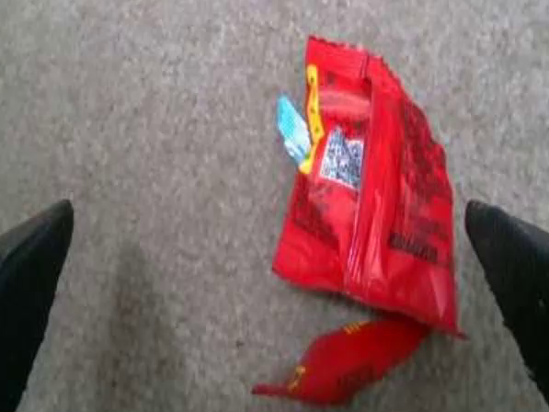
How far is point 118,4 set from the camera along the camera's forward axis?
172mm

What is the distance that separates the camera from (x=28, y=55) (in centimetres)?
15.7

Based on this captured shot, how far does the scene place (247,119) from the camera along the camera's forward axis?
0.16 metres

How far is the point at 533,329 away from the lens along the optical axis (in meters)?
0.10

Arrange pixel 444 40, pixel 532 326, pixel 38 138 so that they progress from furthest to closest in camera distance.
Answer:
pixel 444 40 → pixel 38 138 → pixel 532 326

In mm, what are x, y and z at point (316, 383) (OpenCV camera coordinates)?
(11, 35, 117)

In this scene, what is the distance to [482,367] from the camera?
0.14 m

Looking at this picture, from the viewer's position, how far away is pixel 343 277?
12.8cm

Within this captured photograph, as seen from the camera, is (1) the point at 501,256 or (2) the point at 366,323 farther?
(2) the point at 366,323

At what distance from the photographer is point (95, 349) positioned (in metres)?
0.12

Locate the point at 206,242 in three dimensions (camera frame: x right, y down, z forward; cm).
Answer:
(-2.2, 0.9, 13.9)

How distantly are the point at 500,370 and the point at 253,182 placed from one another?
0.08 m

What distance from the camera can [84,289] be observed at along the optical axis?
0.424ft

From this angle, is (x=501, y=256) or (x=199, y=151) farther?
(x=199, y=151)

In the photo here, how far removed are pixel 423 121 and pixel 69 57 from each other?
0.13 metres

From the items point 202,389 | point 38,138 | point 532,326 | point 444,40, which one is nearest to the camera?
point 532,326

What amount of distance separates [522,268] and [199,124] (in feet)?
0.33

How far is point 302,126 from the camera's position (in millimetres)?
150

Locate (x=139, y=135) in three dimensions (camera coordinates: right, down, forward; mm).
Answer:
(-47, -18, 150)

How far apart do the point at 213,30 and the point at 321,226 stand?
7.8 cm

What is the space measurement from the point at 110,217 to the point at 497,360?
0.394ft

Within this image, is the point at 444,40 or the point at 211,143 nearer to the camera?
the point at 211,143

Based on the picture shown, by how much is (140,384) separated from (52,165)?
6.2cm
